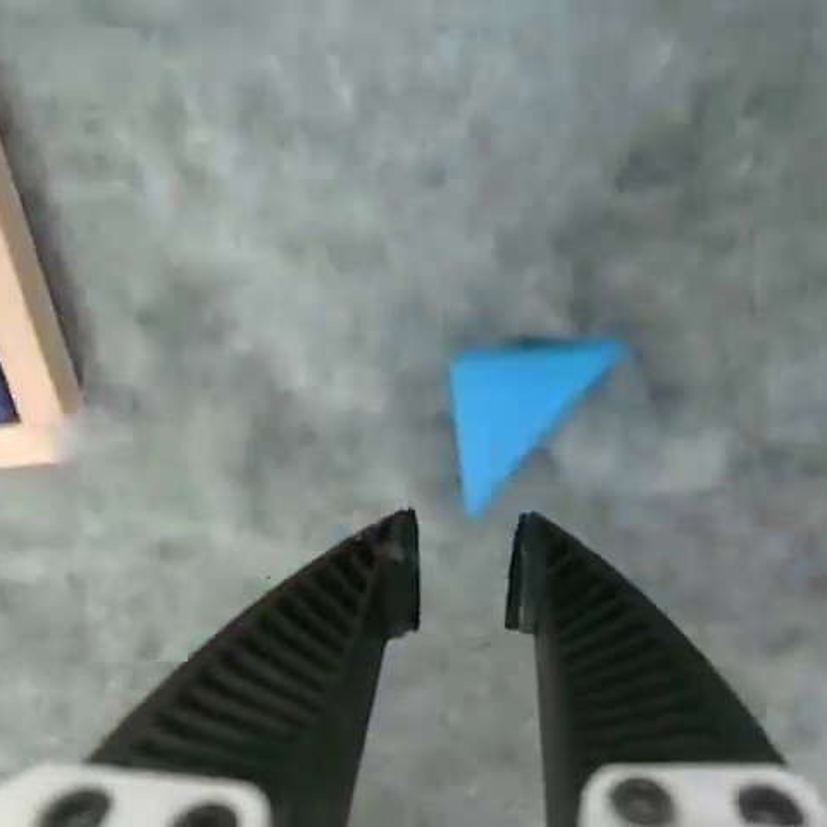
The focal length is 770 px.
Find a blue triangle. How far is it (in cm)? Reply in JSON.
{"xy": [519, 405], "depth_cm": 15.9}
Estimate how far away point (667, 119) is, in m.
0.149
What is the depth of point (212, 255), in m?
0.160
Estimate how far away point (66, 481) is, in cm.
17.9
